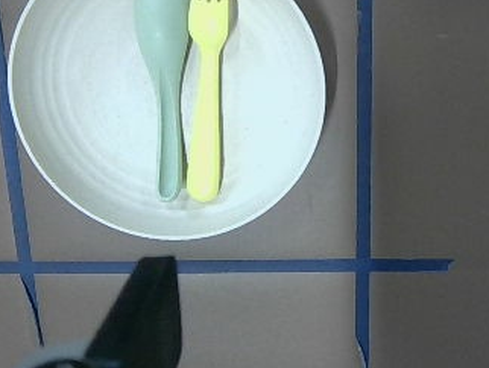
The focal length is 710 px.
[request] find the forward offset of the plate at 85,96 from the fingertips along the tool axis
(Unit: centimeters)
[reply] Looks like 30.8cm.
[request] how far sideways is the plate at 85,96 from the tool tip
(Unit: centimeters)
[reply] 18.6cm to the left to line up with the plate at 85,96.
